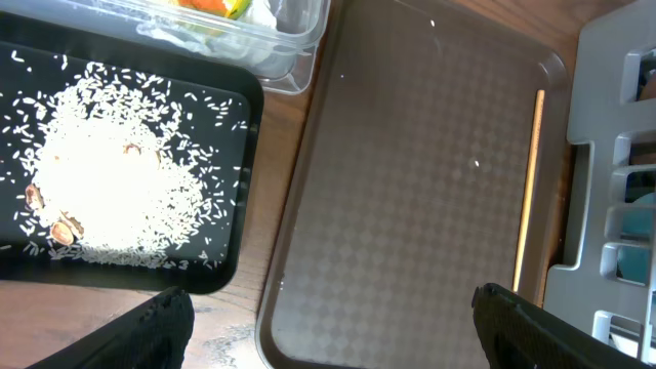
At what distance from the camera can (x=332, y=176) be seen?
334mm

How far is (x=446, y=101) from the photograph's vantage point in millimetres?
371

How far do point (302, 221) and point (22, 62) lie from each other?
0.886 feet

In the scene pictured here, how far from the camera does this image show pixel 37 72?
27.4 centimetres

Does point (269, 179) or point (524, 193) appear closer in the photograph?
point (269, 179)

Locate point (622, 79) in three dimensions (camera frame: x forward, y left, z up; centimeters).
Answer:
(36.3, -32.1, 11.6)

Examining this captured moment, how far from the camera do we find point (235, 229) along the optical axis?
30.6cm

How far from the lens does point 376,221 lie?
34.3 centimetres

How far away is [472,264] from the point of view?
36.9 centimetres

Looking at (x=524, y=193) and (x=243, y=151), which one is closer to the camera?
(x=243, y=151)

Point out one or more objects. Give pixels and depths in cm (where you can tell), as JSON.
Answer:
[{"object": "black bin", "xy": [241, 185], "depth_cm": 31.1}, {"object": "coloured wrapper", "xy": [205, 8]}, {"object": "clear tub", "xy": [277, 51]}]

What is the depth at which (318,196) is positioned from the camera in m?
0.329

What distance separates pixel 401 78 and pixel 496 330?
1.039 ft

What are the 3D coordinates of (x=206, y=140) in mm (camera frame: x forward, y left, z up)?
(305, 114, 41)

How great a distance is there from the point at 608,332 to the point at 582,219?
0.382 feet

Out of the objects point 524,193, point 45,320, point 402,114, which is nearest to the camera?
point 45,320

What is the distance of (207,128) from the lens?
30.6 centimetres

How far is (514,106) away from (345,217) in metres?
0.246
